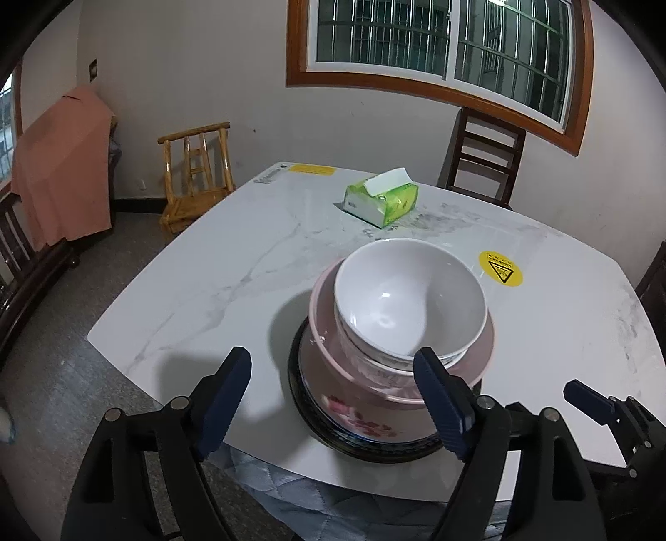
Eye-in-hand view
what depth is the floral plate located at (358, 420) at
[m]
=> 0.197 m
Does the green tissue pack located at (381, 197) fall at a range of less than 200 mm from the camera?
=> no
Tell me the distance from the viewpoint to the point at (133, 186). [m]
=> 1.576 m
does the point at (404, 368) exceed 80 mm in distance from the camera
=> yes
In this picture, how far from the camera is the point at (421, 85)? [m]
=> 0.832 m
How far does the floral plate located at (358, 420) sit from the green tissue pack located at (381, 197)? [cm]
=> 37.2 cm
